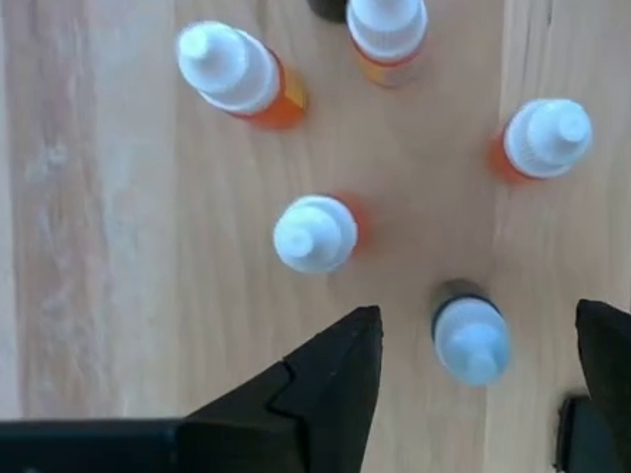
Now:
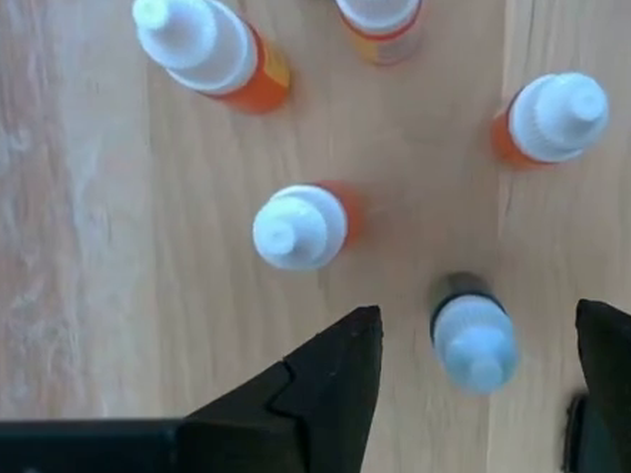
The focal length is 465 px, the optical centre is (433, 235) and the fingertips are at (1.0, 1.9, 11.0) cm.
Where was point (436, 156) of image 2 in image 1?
[437, 171]
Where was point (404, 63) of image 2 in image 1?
[410, 86]
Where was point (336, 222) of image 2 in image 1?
[348, 229]
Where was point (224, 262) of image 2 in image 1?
[241, 265]
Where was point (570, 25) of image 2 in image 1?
[562, 53]
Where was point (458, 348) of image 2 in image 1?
[456, 347]
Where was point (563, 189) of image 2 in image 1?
[553, 201]
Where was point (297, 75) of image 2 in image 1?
[312, 96]
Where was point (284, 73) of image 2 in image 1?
[301, 95]
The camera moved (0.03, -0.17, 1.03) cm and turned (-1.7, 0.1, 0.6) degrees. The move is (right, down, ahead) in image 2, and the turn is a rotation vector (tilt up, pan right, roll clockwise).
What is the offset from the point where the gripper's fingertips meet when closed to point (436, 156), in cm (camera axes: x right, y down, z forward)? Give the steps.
Same point in image 1: (437, 171)
Lens distortion: small
With the camera's turn undone = (437, 171) rotated by (1.7, -0.1, -0.6) degrees = (435, 157)
Disparity in x = 435 - 436 = -1 px, too small to triangulate
Depth by eye: about 12.4 cm
Right of the camera = (x - centre x) * depth / focal length = (436 - 433) * 12.4 / 465 = 0.1 cm
Down from the camera = (y - centre y) * depth / focal length = (156 - 235) * 12.4 / 465 = -2.1 cm
Offset = (right, down, depth) - fingertips = (0.1, -2.1, 12.4) - (1.0, 1.9, 11.0) = (-0.9, -4.0, 1.4) cm
Between the fingers? no
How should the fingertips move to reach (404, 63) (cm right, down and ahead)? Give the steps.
Same point in image 1: (410, 86)
Lens distortion: small
With the camera's turn undone = (410, 86) rotated by (1.7, -0.1, -0.6) degrees = (407, 71)
Disparity in y = 71 - 63 = 8 px, too small to triangulate
Depth by eye: about 12.1 cm
Right of the camera = (x - centre x) * depth / focal length = (404 - 433) * 12.1 / 465 = -0.8 cm
Down from the camera = (y - centre y) * depth / focal length = (63 - 235) * 12.1 / 465 = -4.5 cm
Offset = (right, down, depth) - fingertips = (-0.8, -4.5, 12.1) - (1.0, 1.9, 11.0) = (-1.8, -6.4, 1.1) cm
Between the fingers? no
